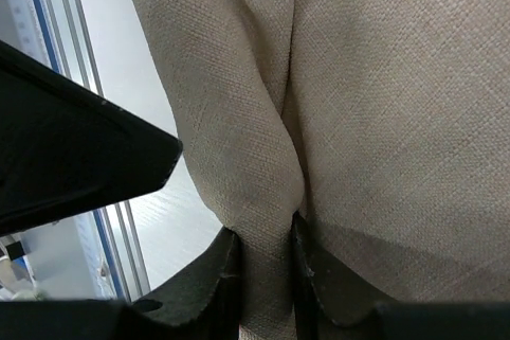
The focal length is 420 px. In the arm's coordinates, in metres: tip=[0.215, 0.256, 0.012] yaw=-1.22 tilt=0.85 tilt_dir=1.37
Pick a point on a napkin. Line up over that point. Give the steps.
Napkin: at (265, 262)
Where the gripper would land: (281, 216)
Offset right in the image: about 0.016 m, after correcting for the viewing angle (in raw pixels, the point is left of the landing spot)
Offset up in the image: about 0.002 m
Image right, in the arm's axes = (cos(yaw), sin(yaw)) = (cos(-1.22), sin(-1.22)) = (0.344, -0.939)
Image up, in the arm's axes = (-sin(yaw), cos(yaw)) = (0.939, 0.344)
Move = offset right * image right + offset up * image up = 0.016 * (0.344, -0.939) + 0.002 * (0.939, 0.344) = (0.007, -0.014) m
Target = tip + move = (0.215, 0.256) + (0.007, -0.014) = (0.222, 0.242) m
Length of the move = sqrt(0.007^2 + (-0.014)^2) = 0.016 m
Lined up already (within 0.02 m)? 0.016 < 0.02, so yes
